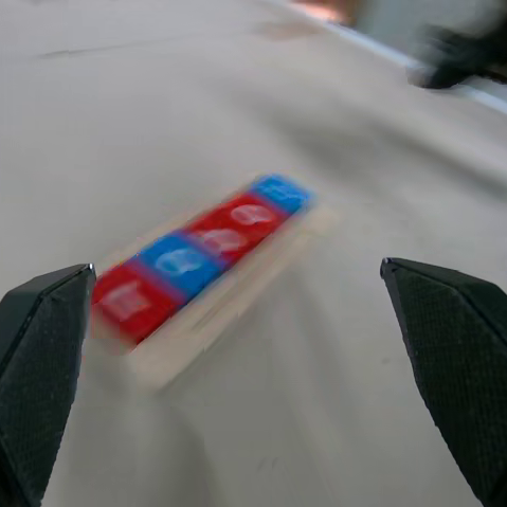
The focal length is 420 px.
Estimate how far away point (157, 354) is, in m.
0.16
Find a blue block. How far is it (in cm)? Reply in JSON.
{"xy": [278, 189], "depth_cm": 26.1}
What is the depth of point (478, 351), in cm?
6.7
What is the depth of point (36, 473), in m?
0.07
